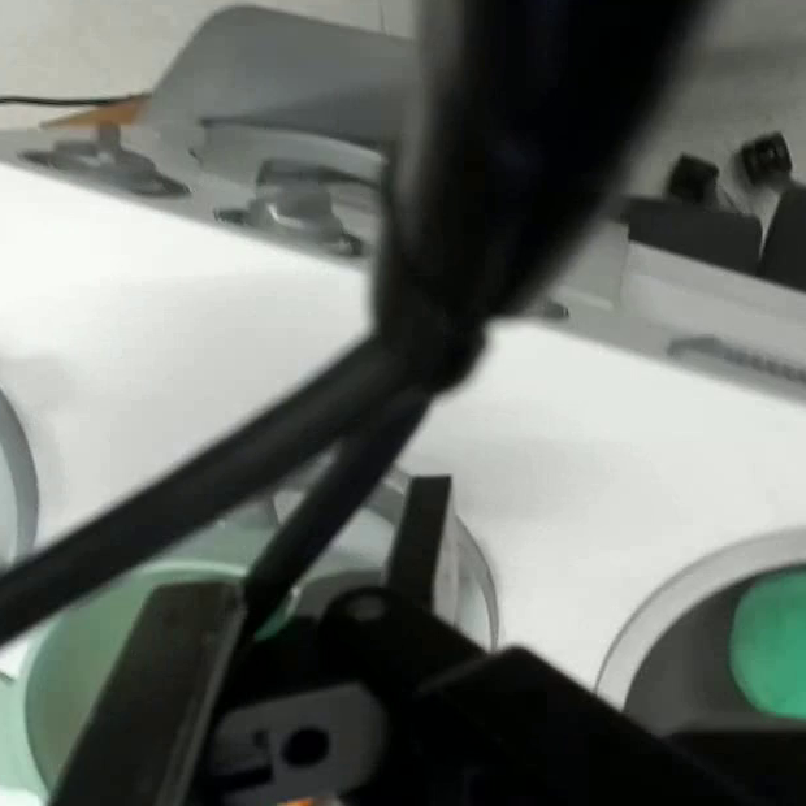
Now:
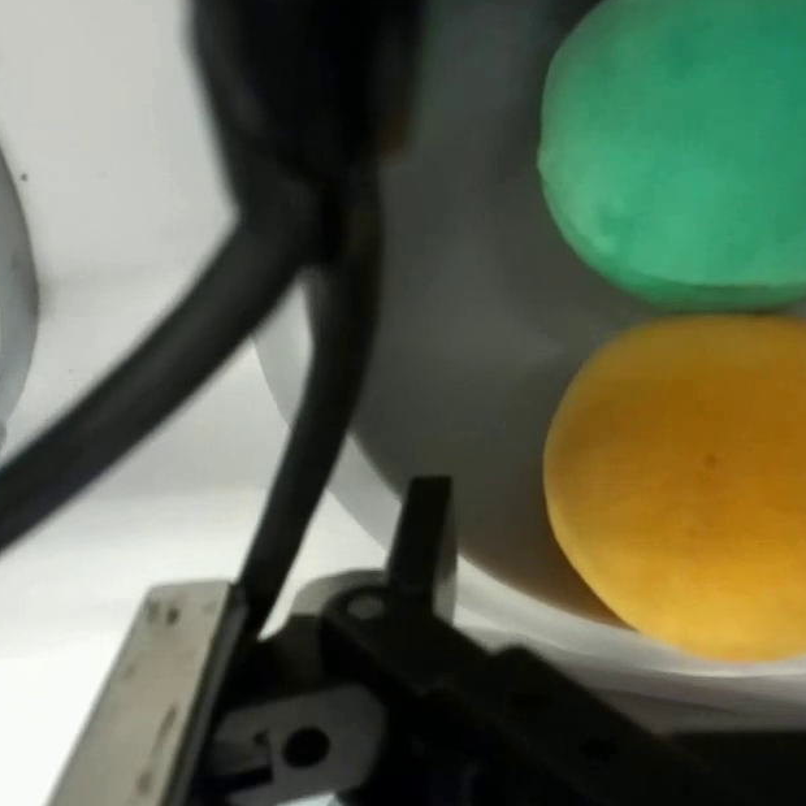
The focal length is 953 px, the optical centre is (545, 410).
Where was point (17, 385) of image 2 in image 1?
hidden
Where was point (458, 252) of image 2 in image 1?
[699, 704]
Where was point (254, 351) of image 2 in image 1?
hidden
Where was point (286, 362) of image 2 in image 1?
hidden
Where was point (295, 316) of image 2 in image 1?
hidden
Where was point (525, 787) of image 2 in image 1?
on the gripper
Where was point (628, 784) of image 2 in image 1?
on the gripper
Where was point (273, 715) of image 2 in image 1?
on the gripper
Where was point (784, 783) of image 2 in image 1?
on the gripper
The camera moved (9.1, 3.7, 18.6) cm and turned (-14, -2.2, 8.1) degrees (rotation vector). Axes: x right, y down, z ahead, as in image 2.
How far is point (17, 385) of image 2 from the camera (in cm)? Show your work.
In image 1: hidden, so can't triangulate
Depth by eye: about 17.2 cm
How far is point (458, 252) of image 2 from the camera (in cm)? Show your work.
In image 1: (699, 704)
Lens distortion: small
Without the rotation = (699, 704) rotated by (14, 2.2, -8.1) degrees = (752, 438)
Shift in x = 752 - 458 = 294 px
Pixels from centre = 752 - 545 = 207 px
Depth = (focal length * move right - pixels from centre * move ahead) / shift = (953 * 9.1 - 207 * 18.6) / 294 = (8672.3 - 3850.2) / 294 = 4822.1 / 294 = 16.4 cm
